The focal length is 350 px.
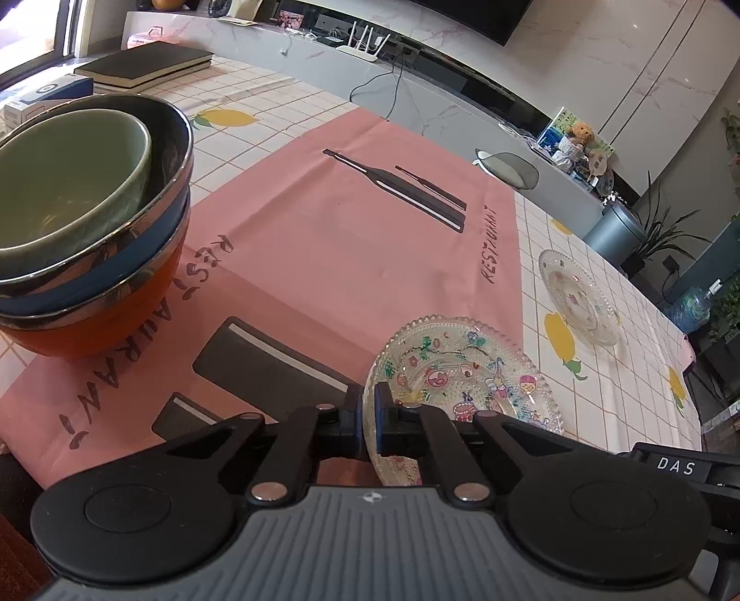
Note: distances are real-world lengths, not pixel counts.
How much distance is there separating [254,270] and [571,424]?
0.282 meters

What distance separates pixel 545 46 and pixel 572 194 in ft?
2.613

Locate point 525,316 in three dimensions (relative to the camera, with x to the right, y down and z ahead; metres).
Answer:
(0.151, 0.007, 0.316)

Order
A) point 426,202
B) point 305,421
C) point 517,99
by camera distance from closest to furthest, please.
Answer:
point 305,421 → point 426,202 → point 517,99

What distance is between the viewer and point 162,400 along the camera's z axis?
146mm

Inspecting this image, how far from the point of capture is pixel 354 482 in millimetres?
162

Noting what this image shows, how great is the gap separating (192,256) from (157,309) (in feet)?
0.155

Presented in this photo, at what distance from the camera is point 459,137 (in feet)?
4.789

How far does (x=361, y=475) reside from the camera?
16.6 centimetres

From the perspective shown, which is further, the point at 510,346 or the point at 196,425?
the point at 510,346

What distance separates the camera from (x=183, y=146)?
12.1 centimetres

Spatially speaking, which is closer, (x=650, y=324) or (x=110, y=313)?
(x=110, y=313)

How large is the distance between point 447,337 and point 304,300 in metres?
0.096

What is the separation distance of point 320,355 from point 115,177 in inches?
6.02

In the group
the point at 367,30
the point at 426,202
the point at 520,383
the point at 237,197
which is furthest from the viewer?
the point at 367,30

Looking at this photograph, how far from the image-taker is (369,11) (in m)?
1.289

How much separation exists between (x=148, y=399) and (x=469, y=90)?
1.918m

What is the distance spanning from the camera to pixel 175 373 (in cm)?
15.7

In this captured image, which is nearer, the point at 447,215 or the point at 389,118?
the point at 447,215

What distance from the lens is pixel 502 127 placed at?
143.3 cm

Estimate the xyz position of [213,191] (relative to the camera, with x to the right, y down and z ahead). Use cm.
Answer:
(-12.9, -9.6, 25.0)

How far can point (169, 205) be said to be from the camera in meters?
0.107

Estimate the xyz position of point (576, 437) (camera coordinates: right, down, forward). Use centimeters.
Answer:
(17.5, 10.9, 24.3)
